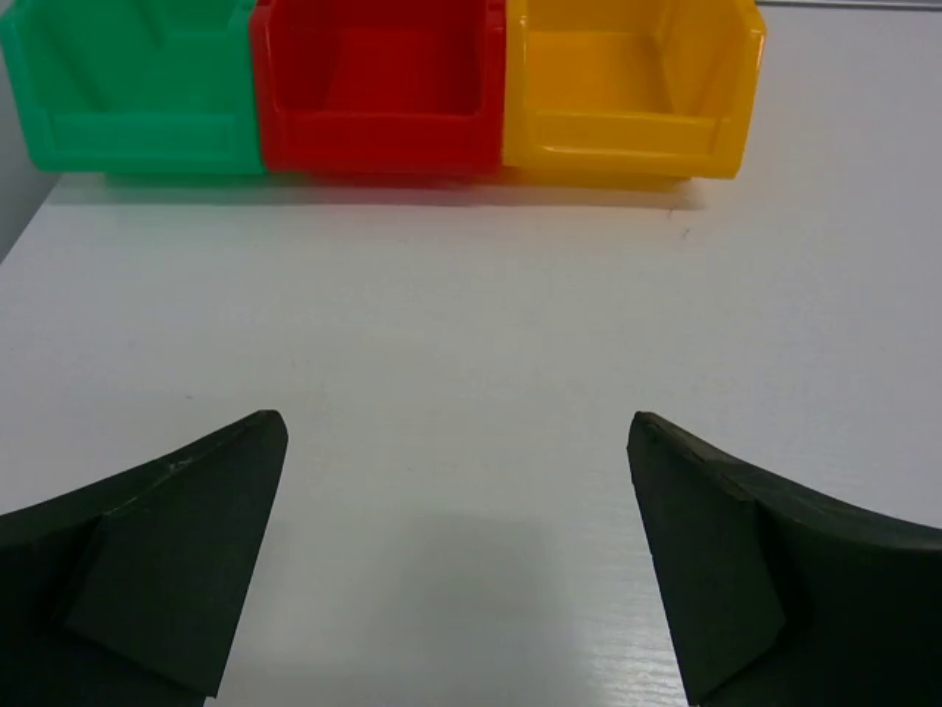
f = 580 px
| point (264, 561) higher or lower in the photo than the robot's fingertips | Lower |
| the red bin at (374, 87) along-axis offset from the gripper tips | 27.8 cm |
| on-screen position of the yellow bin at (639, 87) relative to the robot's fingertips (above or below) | Above |
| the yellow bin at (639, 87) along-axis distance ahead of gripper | 26.8 cm |
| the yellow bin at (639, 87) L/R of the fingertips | Right |
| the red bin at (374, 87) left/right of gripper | Left |
